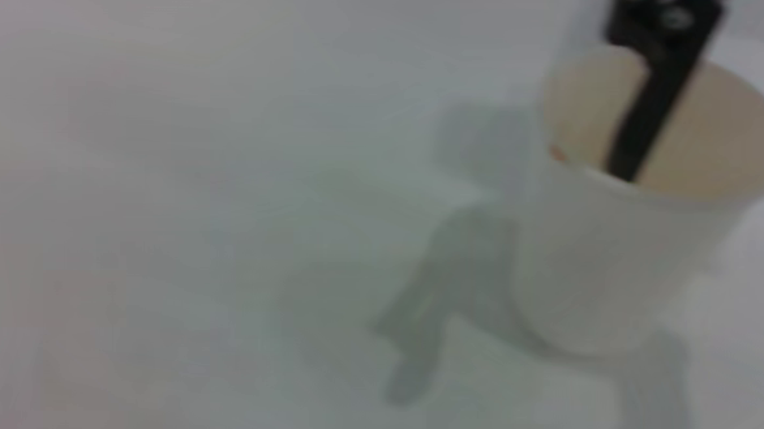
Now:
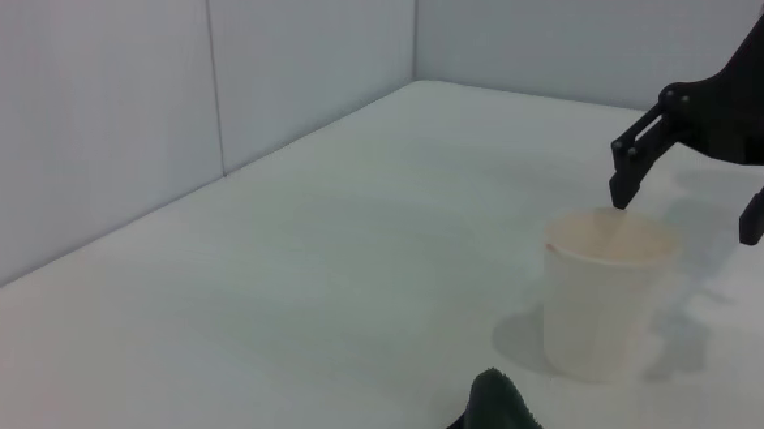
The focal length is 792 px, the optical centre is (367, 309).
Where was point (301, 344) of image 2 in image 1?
[102, 289]
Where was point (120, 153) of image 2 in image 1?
out of view
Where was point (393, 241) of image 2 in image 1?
[266, 48]
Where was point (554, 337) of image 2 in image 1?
[541, 286]
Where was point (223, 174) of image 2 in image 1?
out of view
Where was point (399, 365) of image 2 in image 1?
[276, 331]
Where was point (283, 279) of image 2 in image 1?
[74, 134]
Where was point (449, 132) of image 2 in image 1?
out of view
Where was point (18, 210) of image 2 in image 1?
out of view
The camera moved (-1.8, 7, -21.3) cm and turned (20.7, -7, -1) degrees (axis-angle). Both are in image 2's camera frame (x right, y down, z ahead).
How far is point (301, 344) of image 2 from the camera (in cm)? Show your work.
Match in image 1: (102, 289)
Lens distortion: small
Corrected for the turn = (102, 289) rotated by (-20.7, 7, 1) degrees = (193, 578)
Disparity in y = 578 − 344 = 234 px
Pixels from centre = 578 − 309 = 269 px
Depth = (focal length × move down − pixels from centre × move ahead) / disparity = (792 × 7 − 269 × (-21.3)) / 234 = (5544 − (-5729.7)) / 234 = 11273.7 / 234 = 48.2 cm
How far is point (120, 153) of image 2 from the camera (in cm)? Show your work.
Match in image 1: out of view, so can't triangulate
Estimated depth ≈ 59.9 cm
